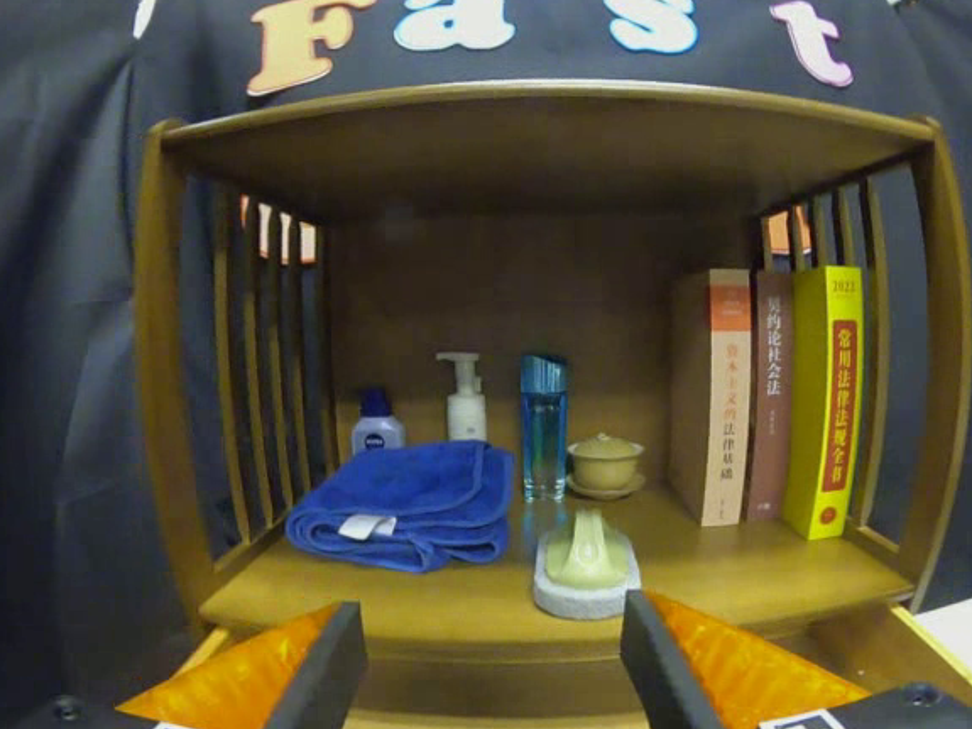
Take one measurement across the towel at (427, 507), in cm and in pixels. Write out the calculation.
True span ≈ 19.2 cm
Edges: (288, 519), (507, 501)
Span in pixels = √((507 − 288)² + (519 − 501)²) = 220 px
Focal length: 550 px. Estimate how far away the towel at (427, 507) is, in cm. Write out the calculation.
Depth = focal length × true span / span in pixels = 550 × 19.2 / 220 = 48.0 cm
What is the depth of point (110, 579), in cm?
80.6
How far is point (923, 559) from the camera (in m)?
0.292
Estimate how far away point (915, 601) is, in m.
0.294
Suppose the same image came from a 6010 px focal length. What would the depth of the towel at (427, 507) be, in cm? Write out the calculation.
Depth = focal length × true span / span in pixels = 6010 × 19.2 / 220 = 524.5 cm
